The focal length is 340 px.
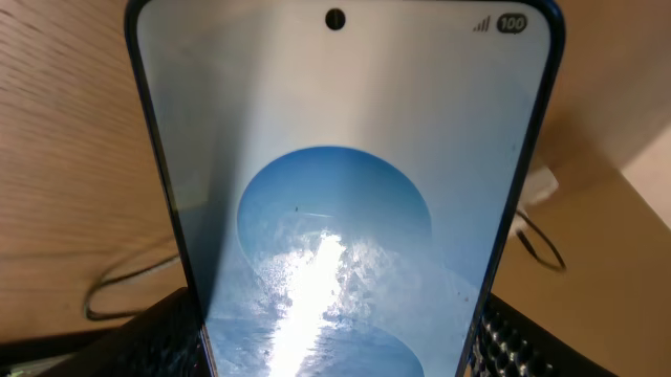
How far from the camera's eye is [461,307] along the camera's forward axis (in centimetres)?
8.3

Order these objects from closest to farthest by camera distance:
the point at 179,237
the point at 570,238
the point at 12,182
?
the point at 179,237
the point at 12,182
the point at 570,238

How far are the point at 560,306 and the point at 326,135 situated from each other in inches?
35.71

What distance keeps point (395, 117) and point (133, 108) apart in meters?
0.114

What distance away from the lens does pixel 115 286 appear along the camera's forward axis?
11.19 inches

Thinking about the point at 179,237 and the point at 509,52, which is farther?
the point at 179,237

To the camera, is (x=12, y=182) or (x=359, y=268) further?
(x=12, y=182)

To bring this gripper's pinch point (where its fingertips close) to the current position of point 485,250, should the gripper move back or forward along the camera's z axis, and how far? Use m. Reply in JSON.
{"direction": "back", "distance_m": 0.019}

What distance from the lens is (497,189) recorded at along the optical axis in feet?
0.230

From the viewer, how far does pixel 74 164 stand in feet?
0.481

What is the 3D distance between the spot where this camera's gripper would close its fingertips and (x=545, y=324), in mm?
870

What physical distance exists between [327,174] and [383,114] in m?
0.017

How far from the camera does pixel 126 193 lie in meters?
0.177

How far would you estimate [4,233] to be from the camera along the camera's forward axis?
0.169m

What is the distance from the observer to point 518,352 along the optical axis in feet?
0.232

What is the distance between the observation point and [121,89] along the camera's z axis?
122 millimetres

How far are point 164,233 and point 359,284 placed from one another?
194 millimetres

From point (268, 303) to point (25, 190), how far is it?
13.9cm

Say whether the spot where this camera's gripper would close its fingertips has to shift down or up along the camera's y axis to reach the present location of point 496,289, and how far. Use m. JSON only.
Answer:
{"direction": "down", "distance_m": 0.215}

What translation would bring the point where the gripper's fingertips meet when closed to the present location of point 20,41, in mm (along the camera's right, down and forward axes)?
(-90, -76, 2)

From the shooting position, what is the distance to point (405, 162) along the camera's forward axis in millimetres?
69

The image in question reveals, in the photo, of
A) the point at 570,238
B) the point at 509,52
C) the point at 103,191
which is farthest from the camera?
the point at 570,238

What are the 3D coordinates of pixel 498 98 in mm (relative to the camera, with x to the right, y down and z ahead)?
(30, -17, 63)

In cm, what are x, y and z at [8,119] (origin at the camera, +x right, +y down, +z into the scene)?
(-11.4, -2.4, 11.7)

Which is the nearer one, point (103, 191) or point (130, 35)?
point (130, 35)

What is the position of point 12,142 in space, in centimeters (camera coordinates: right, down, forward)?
(-12.1, -1.7, 12.5)

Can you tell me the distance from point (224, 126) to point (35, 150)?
11.6cm
